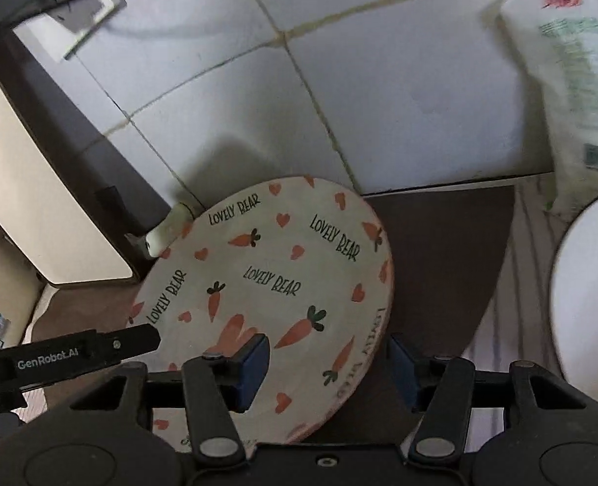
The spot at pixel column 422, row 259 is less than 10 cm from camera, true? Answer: no
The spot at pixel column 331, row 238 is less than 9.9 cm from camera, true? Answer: no
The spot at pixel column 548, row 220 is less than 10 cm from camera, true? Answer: no
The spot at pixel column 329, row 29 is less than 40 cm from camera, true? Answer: yes
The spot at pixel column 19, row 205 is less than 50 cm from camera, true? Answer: yes
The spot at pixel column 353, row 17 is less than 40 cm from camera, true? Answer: yes
